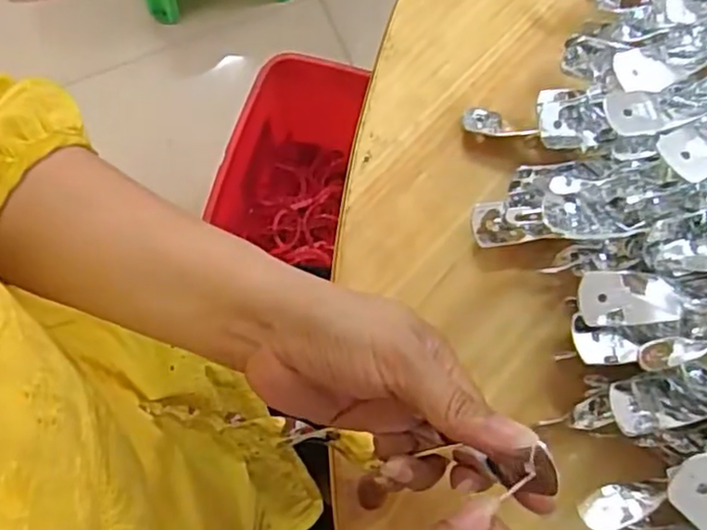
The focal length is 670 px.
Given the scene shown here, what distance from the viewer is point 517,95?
40.6 cm

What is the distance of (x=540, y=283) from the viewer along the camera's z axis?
0.379 m

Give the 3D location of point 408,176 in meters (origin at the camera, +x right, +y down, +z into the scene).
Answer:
(0.032, -0.052, 0.391)

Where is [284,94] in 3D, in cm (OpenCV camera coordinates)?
(-10.1, -25.2, 98.4)

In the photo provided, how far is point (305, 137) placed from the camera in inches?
41.35

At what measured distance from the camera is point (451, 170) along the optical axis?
1.298 ft

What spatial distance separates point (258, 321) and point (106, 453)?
0.389 feet

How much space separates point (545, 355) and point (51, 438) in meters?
0.248

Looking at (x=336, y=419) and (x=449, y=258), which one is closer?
(x=336, y=419)

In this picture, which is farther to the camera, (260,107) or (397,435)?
(260,107)

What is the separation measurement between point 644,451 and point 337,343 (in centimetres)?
19.0

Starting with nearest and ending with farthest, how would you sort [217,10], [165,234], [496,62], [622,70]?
[165,234], [622,70], [496,62], [217,10]

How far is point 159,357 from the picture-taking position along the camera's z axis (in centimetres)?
46.2

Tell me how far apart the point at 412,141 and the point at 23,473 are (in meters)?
0.262

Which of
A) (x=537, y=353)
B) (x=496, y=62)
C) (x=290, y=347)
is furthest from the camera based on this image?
(x=496, y=62)

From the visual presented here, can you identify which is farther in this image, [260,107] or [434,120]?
[260,107]

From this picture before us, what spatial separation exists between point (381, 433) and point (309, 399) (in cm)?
3.7

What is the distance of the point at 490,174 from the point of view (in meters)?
0.394

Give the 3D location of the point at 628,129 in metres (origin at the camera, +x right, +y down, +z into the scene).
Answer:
(0.127, -0.063, 0.312)

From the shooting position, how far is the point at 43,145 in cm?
32.7

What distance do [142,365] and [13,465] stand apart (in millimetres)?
213

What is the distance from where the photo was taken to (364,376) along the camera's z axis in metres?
0.259

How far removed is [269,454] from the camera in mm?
504
